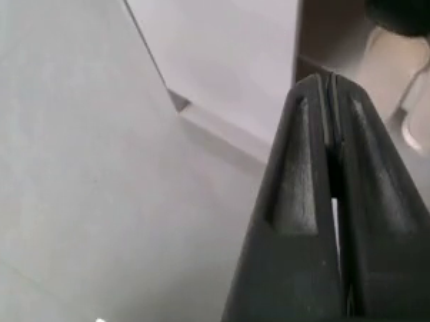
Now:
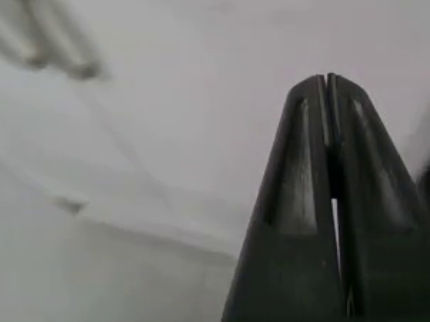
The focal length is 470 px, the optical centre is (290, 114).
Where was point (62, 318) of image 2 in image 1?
[152, 200]
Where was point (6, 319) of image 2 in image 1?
[105, 186]
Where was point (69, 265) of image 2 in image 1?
[168, 156]
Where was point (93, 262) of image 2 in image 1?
[190, 160]
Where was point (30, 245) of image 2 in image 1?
[138, 129]
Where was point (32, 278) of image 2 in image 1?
[134, 158]
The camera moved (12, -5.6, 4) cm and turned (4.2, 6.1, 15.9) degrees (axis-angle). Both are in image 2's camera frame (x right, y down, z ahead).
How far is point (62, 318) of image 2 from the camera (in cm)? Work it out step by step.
Same point in image 1: (152, 200)
Lens distortion: small
Corrected for the turn = (152, 200) rotated by (-4.2, -6.1, -15.9) degrees = (129, 283)
Shift in x = 129 - 62 = 67 px
Pixels from centre = 129 - 290 = -161 px
Depth = (focal length * move right - pixels from centre * move ahead) / shift = (470 * 12 - (-161) * 4) / 67 = (5640 - (-644)) / 67 = 6284 / 67 = 93.8 cm
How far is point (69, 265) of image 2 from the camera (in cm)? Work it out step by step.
Same point in image 1: (168, 156)
Lens distortion: small
Corrected for the turn = (168, 156) rotated by (-4.2, -6.1, -15.9) degrees = (134, 233)
Shift in x = 134 - 69 = 65 px
Pixels from centre = 134 - 290 = -156 px
Depth = (focal length * move right - pixels from centre * move ahead) / shift = (470 * 12 - (-156) * 4) / 65 = (5640 - (-624)) / 65 = 6264 / 65 = 96.4 cm
